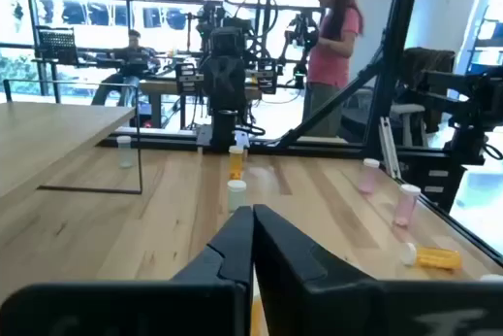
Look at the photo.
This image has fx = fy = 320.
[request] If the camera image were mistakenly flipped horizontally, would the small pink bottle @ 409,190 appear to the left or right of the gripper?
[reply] left
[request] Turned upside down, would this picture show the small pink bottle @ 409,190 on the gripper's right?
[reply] no
